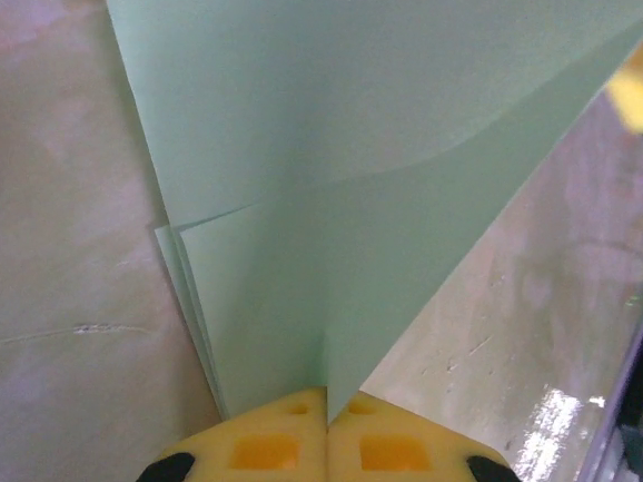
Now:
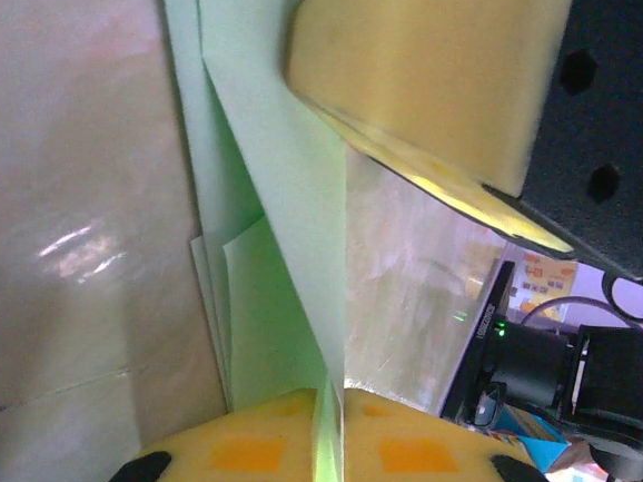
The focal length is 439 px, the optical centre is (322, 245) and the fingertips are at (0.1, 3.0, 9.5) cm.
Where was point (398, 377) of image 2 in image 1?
[511, 365]
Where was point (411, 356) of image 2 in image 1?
[527, 340]
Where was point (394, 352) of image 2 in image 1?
[493, 334]
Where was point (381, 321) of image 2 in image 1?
[454, 296]
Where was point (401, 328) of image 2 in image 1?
[496, 307]
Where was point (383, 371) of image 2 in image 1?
[478, 355]
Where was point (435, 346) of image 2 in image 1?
[573, 330]
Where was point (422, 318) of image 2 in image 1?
[534, 296]
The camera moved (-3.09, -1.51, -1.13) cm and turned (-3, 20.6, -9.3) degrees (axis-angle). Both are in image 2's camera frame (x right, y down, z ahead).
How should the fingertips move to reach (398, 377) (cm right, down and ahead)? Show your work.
Same point in image 1: (511, 365)
Lens distortion: small
With the camera's turn undone = (511, 365) rotated by (3, -20.6, 9.3) degrees = (324, 347)
Shift in x = 324 - 398 = -74 px
Pixels from centre = 324 - 322 = 2 px
Depth = (focal length × move right - pixels from centre × move ahead) / shift = (439 × (-3.09) - 2 × (-1.13)) / (-74) = (-1356.51 - (-2.26)) / (-74) = -1354.25 / (-74) = 18.3 cm
Right of the camera = (x - centre x) × depth / focal length = (398 - 322) × 18.3 / 439 = 3.2 cm
Down from the camera = (y - centre y) × depth / focal length = (377 - 245) × 18.3 / 439 = 5.5 cm
From the fingertips = (right, down, depth) - fingertips = (3.2, 5.5, 18.3) - (0.1, 3.0, 9.5) = (3.1, 2.5, 8.8) cm
If I closed now, would that point be between the fingertips? no
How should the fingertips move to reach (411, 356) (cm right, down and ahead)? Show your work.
Same point in image 1: (527, 340)
Lens distortion: small
With the camera's turn undone = (527, 340) rotated by (3, -20.6, 9.3) degrees = (341, 326)
Shift in x = 341 - 411 = -70 px
Pixels from centre = 341 - 322 = 19 px
Depth = (focal length × move right - pixels from centre × move ahead) / shift = (439 × (-3.09) - 19 × (-1.13)) / (-70) = (-1356.51 - (-21.47)) / (-70) = -1335.04 / (-70) = 19.1 cm
Right of the camera = (x - centre x) × depth / focal length = (411 - 322) × 19.1 / 439 = 3.9 cm
Down from the camera = (y - centre y) × depth / focal length = (356 - 245) × 19.1 / 439 = 4.8 cm
From the fingertips = (right, down, depth) - fingertips = (3.9, 4.8, 19.1) - (0.1, 3.0, 9.5) = (3.8, 1.8, 9.6) cm
If I closed now, would that point be between the fingertips? no
